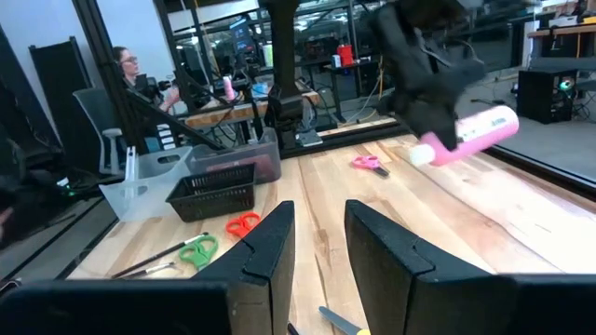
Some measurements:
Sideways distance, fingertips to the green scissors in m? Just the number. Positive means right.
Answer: -0.159
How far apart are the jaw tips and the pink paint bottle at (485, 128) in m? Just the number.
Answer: 0.399
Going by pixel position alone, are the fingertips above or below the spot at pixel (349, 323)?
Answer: above
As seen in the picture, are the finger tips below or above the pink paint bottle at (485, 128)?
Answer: below
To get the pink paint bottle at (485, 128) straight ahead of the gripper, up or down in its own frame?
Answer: down
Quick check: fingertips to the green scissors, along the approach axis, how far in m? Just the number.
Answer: 0.261
